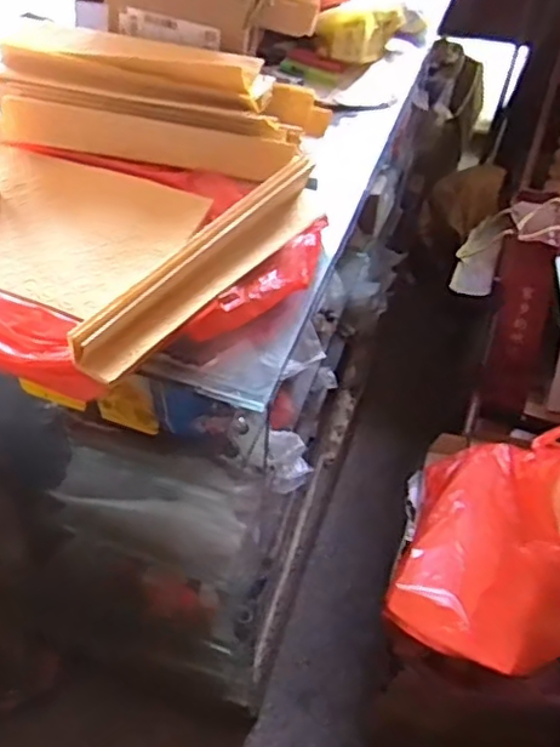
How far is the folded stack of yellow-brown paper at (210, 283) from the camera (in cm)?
67.7
